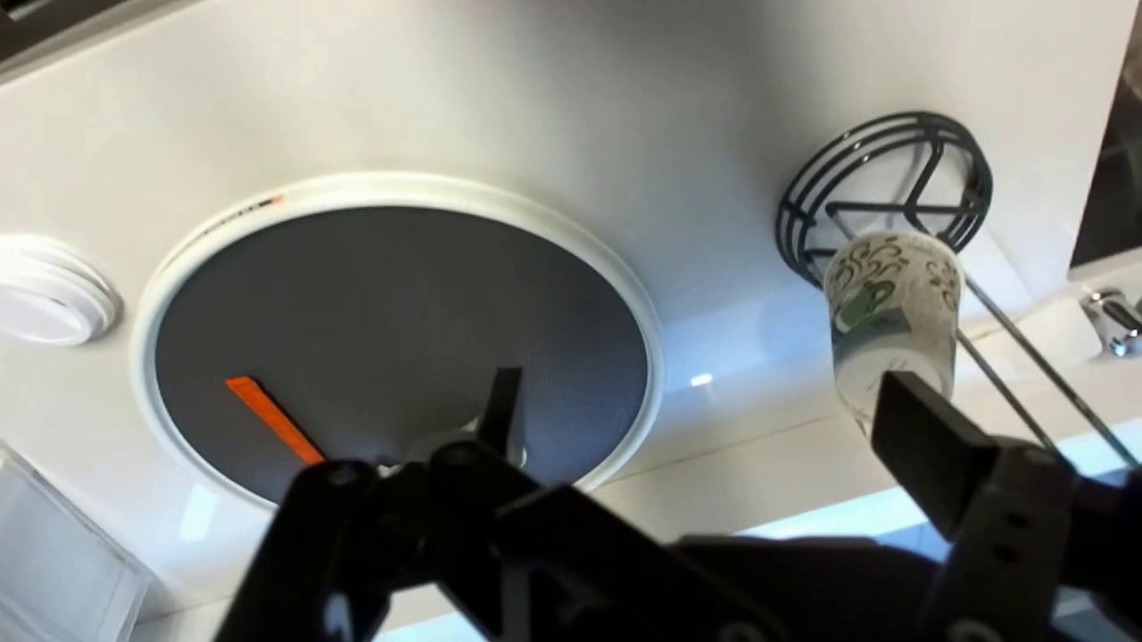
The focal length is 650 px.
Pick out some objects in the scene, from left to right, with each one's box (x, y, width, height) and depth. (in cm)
clear plastic container: [0, 442, 151, 200], 65.5 cm
white plastic lid: [0, 235, 119, 111], 46.7 cm
orange strip: [226, 376, 99, 89], 55.6 cm
black wire rack: [774, 111, 364, 355], 51.5 cm
patterned paper cup: [824, 231, 139, 200], 38.0 cm

